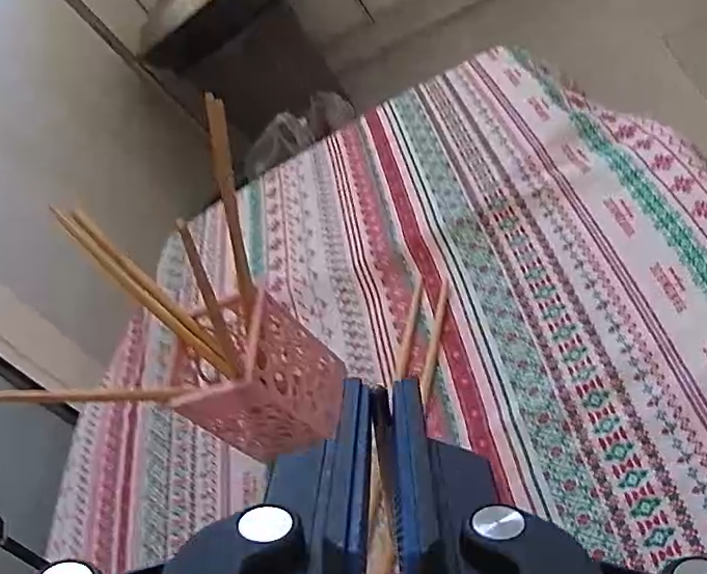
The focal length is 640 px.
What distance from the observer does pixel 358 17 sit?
1257mm

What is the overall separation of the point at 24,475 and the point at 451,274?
48.2 cm

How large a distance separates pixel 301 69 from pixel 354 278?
2.370 ft

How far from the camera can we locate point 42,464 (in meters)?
0.613

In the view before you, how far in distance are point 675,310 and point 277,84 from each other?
90.3cm

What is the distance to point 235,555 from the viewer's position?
0.242ft

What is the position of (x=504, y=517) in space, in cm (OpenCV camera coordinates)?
(2.0, 3.1, 8.0)

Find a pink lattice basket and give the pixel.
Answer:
[279, 399]

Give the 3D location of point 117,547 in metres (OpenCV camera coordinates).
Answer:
(-0.194, 0.216, 0.472)

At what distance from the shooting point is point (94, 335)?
2.864ft

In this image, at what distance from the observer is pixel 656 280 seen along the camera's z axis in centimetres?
35.2

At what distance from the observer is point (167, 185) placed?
45.03 inches

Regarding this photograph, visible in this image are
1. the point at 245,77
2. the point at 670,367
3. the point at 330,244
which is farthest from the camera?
the point at 245,77

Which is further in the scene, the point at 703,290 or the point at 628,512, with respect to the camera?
the point at 703,290

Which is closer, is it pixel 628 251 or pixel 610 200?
pixel 628 251

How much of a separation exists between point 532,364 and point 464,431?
0.185 feet

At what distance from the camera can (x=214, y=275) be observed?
62.6cm

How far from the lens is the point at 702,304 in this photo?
324mm
